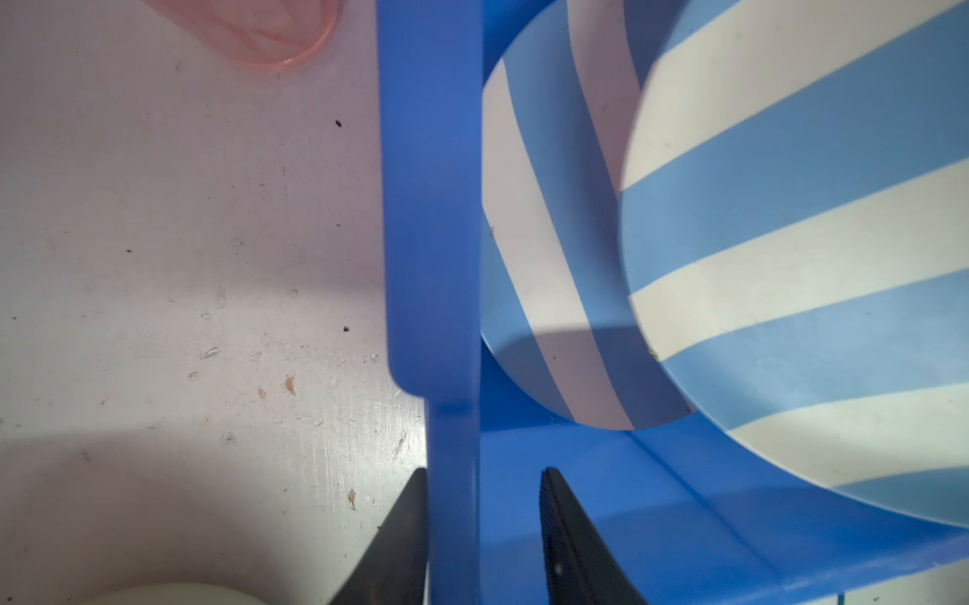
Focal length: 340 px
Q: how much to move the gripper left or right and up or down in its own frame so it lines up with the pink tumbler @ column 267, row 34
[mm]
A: left: 86 millimeters; up: 115 millimeters
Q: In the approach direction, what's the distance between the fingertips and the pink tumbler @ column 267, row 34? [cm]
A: 10.5 centimeters
